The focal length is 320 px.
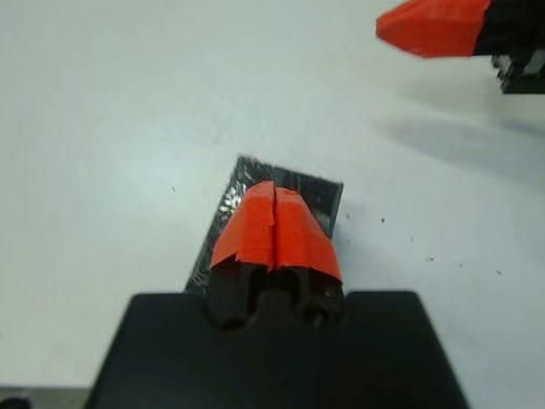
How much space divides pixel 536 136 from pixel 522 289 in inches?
5.34

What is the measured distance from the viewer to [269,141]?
254mm

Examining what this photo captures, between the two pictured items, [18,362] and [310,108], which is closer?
[18,362]

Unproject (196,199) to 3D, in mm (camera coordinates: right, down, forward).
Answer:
(-54, -3, 228)

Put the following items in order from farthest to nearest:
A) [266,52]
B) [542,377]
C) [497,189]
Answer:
[266,52] > [497,189] > [542,377]

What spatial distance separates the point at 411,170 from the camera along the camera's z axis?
0.239 meters

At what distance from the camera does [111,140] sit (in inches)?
10.04

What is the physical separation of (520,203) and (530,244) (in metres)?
0.031

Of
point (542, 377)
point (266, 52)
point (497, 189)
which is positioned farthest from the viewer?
point (266, 52)

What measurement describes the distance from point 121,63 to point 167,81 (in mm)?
52

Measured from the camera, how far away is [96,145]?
25.2cm

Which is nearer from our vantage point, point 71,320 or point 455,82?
point 71,320

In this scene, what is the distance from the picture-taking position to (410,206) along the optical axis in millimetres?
224

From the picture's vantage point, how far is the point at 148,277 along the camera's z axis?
19.9 centimetres

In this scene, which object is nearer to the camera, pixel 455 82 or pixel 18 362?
pixel 18 362

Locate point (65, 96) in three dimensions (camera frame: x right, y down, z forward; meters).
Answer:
(-0.178, -0.093, 0.279)

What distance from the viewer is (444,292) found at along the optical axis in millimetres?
194

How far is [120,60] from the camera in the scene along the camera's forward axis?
0.992 ft

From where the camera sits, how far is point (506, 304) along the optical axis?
19.0cm

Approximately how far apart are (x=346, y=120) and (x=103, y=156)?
19.4 cm

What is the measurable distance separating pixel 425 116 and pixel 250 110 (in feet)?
0.477

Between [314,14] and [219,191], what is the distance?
0.231 meters

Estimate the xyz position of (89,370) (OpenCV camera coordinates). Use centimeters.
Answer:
(-10.2, 9.3, 17.2)
